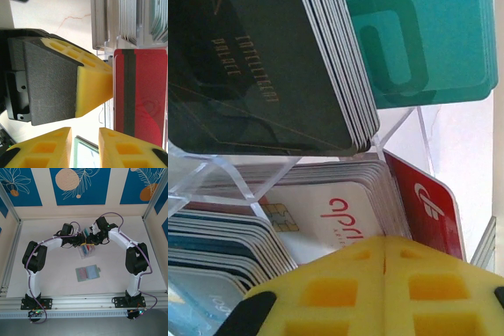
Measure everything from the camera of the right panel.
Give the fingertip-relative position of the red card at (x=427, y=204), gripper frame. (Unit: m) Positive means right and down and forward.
[0.011, -0.014, 0.003]
